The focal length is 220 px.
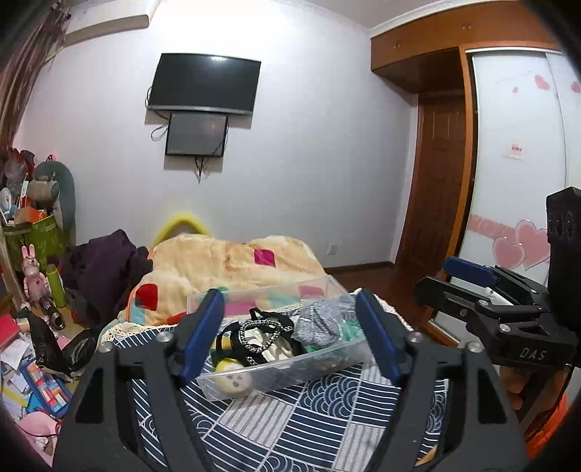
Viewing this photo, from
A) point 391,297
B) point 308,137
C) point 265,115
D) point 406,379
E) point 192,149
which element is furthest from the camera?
point 391,297

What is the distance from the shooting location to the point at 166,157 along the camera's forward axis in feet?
4.133

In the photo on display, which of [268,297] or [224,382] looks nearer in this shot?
[224,382]

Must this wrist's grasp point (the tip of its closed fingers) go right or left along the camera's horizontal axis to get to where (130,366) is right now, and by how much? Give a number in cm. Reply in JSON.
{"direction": "left", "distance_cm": 6.5}

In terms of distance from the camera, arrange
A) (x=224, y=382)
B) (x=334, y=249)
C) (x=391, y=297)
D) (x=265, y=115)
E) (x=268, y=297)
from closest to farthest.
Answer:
(x=224, y=382) → (x=268, y=297) → (x=265, y=115) → (x=391, y=297) → (x=334, y=249)

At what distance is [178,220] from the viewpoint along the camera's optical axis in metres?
1.398

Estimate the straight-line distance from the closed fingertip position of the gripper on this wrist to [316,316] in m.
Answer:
0.177

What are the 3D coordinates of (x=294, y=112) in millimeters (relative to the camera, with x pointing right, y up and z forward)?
(29, 926, 1514)

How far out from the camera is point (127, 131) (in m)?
1.078

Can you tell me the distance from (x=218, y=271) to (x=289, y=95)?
1.404 meters

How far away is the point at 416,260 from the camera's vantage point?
205.6cm

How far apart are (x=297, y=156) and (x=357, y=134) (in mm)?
636

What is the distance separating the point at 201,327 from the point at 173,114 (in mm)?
1498

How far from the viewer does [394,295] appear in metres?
1.833

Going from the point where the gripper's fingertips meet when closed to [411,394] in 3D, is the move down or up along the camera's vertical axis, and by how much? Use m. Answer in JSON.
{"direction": "down", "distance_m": 0.019}

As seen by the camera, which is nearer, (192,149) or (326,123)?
(192,149)

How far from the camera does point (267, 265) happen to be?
81.6 cm

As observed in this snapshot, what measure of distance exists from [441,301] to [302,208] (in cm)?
169.3

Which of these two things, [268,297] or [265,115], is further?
[265,115]

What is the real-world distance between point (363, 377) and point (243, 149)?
150.8cm

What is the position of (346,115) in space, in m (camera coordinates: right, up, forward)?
(0.479, 1.029, 1.682)

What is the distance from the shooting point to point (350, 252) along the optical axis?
2.148m

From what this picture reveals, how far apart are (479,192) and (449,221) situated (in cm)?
80.4

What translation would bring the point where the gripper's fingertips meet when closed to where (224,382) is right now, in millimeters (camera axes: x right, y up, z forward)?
(-74, -130, 72)

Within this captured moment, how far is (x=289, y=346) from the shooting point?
0.879 feet

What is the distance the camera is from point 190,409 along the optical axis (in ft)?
0.641

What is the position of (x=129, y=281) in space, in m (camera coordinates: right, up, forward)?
(-0.512, -0.149, 0.564)
